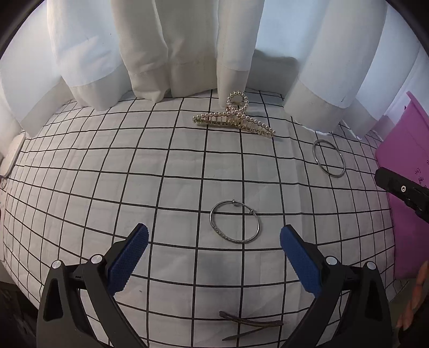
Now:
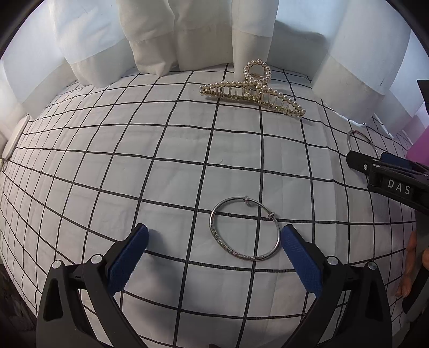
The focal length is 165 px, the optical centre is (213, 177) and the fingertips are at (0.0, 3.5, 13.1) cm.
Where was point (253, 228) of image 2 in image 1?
[240, 221]
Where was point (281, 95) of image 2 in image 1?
[256, 121]
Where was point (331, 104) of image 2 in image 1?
[299, 120]
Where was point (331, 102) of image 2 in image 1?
[299, 118]
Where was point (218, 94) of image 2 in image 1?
[207, 121]
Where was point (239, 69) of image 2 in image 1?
[222, 97]
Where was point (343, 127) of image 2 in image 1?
[309, 139]
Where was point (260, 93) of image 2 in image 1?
[239, 119]
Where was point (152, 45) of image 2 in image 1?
[150, 76]
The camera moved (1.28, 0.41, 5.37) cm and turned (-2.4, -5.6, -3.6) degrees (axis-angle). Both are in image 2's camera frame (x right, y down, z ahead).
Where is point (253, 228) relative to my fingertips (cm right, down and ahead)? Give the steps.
Same point in image 1: (240, 221)
Lens distortion: too large to triangulate
Estimated depth ≈ 11.4 cm
Right of the camera ≈ 2.9 cm
Down from the camera ≈ 3.7 cm
Offset = (right, down, depth) − fingertips = (2.9, 3.7, 11.4) − (0.0, 3.5, 13.1) = (2.9, 0.2, -1.7) cm
Between the fingers? maybe
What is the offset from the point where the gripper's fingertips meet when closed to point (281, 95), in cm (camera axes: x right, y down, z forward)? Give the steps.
Same point in image 1: (256, 121)
Lens distortion: too large to triangulate
Estimated depth ≈ 14.1 cm
Right of the camera ≈ 6.8 cm
Down from the camera ≈ -8.3 cm
Offset = (right, down, depth) − fingertips = (6.8, -8.3, 14.1) − (0.0, 3.5, 13.1) = (6.8, -11.8, 1.0) cm
Between the fingers? no
